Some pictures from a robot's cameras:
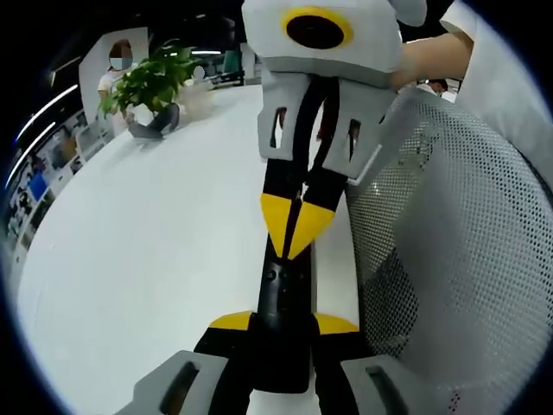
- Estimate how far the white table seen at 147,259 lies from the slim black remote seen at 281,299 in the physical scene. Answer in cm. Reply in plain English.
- distance from the slim black remote seen at 281,299 to the white table seen at 147,259 is roughly 15.4cm
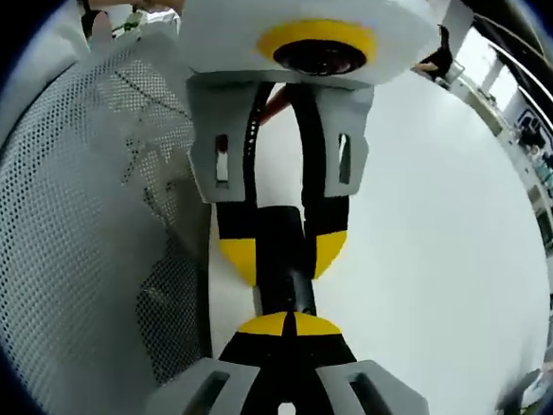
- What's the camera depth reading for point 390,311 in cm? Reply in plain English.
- The range from the camera to point 390,311 is 14.2cm.
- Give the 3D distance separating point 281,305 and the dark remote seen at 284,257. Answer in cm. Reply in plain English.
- Point 281,305 and the dark remote seen at 284,257 sit about 3.7cm from each other.
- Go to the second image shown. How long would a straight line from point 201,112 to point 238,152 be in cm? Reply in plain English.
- The Euclidean distance from point 201,112 to point 238,152 measures 2.8cm.
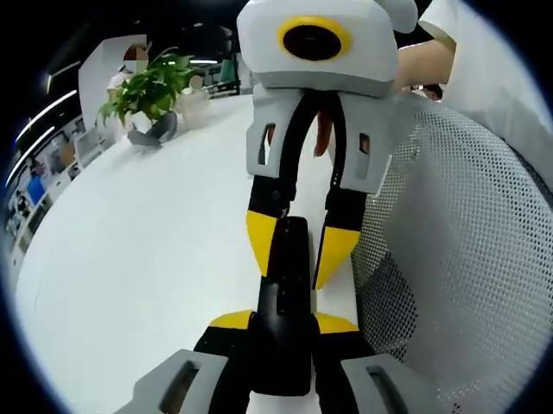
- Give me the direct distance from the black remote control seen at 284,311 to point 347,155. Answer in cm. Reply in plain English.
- Going straight from the black remote control seen at 284,311 to point 347,155 covers 10.9cm.
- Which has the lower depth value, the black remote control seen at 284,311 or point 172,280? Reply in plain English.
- Weighing the black remote control seen at 284,311 against point 172,280 for camera distance, the nearer is the black remote control seen at 284,311.
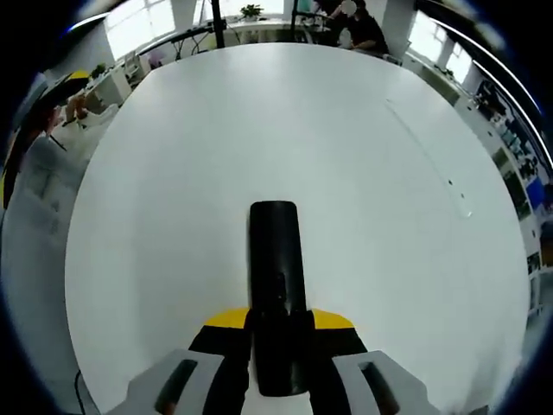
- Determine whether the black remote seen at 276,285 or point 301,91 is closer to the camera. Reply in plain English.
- Between the black remote seen at 276,285 and point 301,91, the one more in the foreground is the black remote seen at 276,285.
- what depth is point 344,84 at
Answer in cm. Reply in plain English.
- From where the picture was taken, point 344,84 is about 28.1cm away.
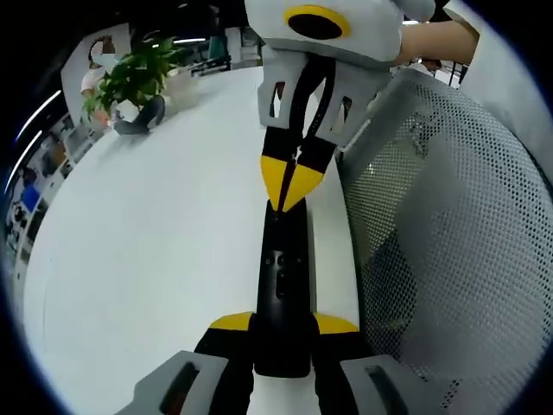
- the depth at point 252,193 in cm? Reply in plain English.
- Along the camera's viewing axis, point 252,193 is 20.4cm out.
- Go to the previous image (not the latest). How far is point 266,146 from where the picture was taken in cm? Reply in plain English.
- The estimated depth of point 266,146 from the camera is 19.8cm.
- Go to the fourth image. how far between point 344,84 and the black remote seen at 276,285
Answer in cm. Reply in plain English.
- Going straight from point 344,84 to the black remote seen at 276,285 covers 38.9cm.
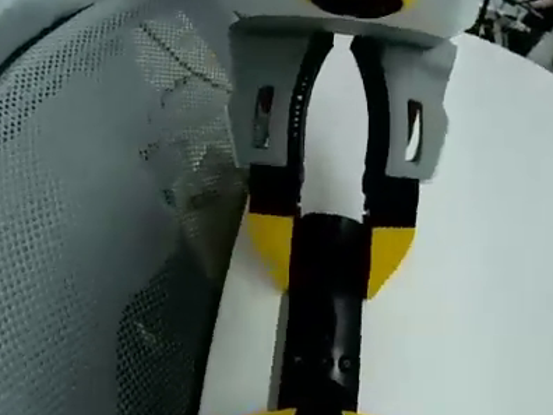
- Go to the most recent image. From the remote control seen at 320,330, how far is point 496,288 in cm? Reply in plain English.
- The estimated distance from point 496,288 to the remote control seen at 320,330 is 12.8cm.
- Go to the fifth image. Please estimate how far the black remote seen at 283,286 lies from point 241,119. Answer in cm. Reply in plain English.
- The estimated distance from point 241,119 to the black remote seen at 283,286 is 33.6cm.
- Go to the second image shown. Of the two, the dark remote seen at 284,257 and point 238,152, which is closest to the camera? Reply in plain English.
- Of the dark remote seen at 284,257 and point 238,152, the camera is closer to point 238,152.
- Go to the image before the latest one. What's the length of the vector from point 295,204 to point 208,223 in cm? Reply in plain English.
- The real-world distance between point 295,204 and point 208,223 is approximately 9.5cm.
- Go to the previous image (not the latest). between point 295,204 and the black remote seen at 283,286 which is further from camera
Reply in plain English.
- From the camera's viewpoint, the farther of point 295,204 and the black remote seen at 283,286 is point 295,204.
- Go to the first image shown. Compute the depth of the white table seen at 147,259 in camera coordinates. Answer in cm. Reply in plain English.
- The white table seen at 147,259 is at a depth of 15.9cm.
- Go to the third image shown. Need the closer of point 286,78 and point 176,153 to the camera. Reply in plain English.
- For point 286,78 versus point 176,153, closer to the camera is point 286,78.
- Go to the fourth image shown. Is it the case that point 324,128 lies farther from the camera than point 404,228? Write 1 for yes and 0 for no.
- 1
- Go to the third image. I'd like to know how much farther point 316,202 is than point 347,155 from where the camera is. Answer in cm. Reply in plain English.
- The depth of point 316,202 minus the depth of point 347,155 comes out to 12.6cm.
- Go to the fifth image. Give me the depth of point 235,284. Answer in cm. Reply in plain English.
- The distance from the camera to point 235,284 is 14.7cm.
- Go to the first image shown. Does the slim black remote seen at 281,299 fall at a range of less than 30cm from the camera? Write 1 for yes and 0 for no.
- 1
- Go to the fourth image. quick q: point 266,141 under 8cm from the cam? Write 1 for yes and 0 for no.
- 0
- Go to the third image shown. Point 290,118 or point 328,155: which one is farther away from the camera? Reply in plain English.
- From the camera's viewpoint, the farther of point 290,118 and point 328,155 is point 328,155.
